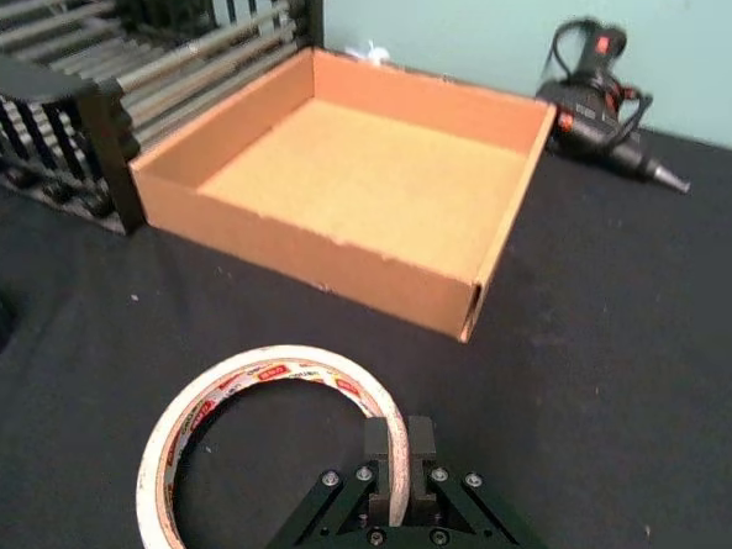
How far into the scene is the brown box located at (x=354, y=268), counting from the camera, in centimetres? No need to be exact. Close to 23cm.
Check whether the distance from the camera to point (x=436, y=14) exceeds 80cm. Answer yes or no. no
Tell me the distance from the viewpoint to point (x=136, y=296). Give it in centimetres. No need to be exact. 25cm.
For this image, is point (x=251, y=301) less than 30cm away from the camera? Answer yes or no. yes
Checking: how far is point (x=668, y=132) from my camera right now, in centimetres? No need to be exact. 41cm, roughly.
